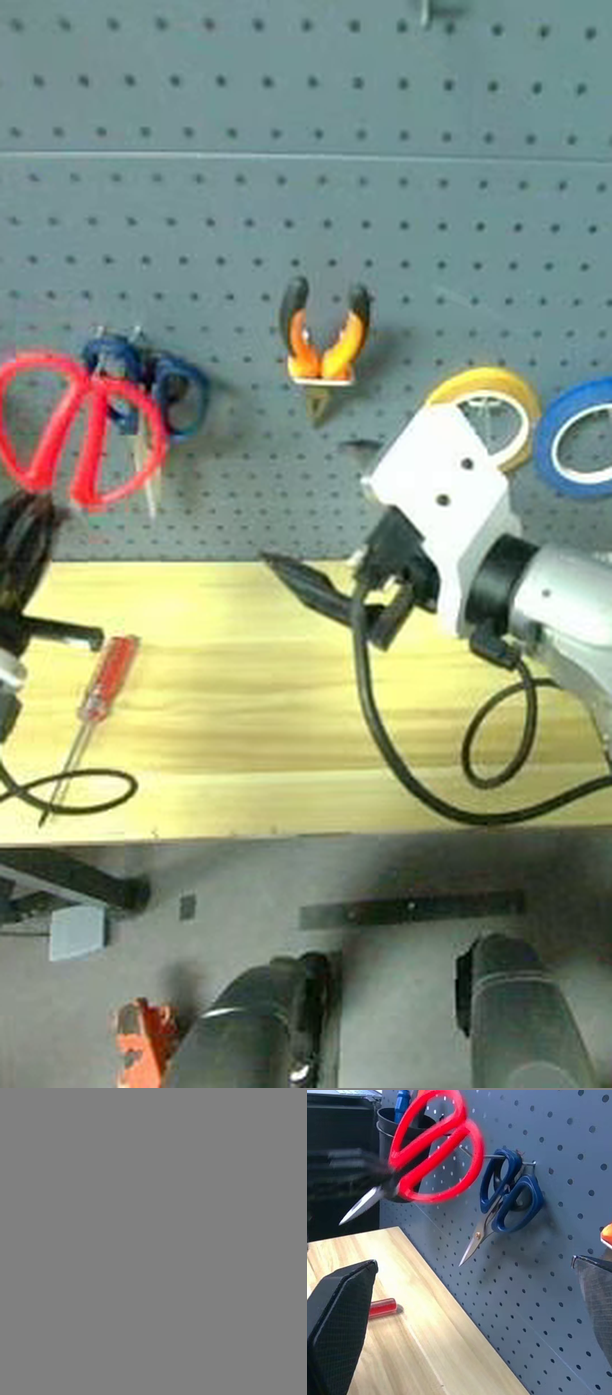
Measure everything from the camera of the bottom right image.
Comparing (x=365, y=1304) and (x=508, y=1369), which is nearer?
(x=365, y=1304)

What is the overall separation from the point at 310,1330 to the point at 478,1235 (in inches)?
12.20

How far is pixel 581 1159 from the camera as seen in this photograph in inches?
9.76

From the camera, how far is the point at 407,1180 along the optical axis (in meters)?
0.234

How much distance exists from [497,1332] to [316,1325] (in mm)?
361

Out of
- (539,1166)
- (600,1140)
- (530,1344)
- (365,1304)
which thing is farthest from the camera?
(530,1344)

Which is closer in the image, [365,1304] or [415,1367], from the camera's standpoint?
[365,1304]

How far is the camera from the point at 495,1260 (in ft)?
1.218

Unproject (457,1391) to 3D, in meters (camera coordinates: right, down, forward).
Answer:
(-0.002, 0.187, 0.355)

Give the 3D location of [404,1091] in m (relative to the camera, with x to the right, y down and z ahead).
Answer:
(-0.080, -0.218, 0.404)

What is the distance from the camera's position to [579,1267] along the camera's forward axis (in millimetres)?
104

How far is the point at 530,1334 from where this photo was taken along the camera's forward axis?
1.131 ft

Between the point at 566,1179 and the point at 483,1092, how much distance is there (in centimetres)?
15.1

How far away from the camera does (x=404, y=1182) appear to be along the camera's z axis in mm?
236

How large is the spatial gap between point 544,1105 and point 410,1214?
0.365 m

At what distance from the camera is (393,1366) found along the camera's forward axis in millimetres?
367

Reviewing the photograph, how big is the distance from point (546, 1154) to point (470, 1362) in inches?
11.18

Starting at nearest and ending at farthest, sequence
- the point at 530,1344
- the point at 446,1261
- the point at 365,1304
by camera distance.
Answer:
the point at 365,1304 → the point at 530,1344 → the point at 446,1261

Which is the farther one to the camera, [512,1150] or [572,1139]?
[512,1150]

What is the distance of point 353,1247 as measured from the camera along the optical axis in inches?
22.20

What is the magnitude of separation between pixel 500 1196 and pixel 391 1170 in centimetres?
12.0

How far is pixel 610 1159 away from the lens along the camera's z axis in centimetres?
22.8

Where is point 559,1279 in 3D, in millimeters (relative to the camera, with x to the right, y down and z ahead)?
(102, 38, 294)
